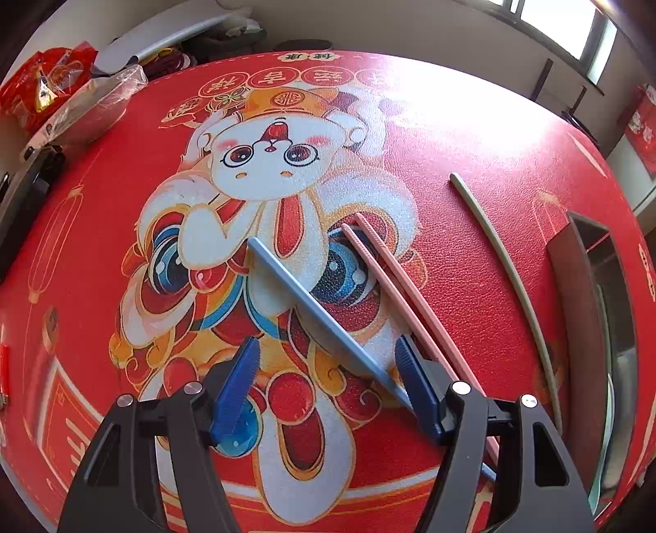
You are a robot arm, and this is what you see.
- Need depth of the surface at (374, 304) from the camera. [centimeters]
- The camera is 13.6 centimeters from the surface at (374, 304).
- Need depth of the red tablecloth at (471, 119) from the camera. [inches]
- Somewhere near 8.8 inches.
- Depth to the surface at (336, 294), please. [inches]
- That's 5.4 inches.
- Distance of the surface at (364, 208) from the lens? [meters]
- Close to 0.162 meters.
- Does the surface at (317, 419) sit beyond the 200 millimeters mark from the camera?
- no
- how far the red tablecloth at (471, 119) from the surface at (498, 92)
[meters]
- Approximately 0.206 meters.
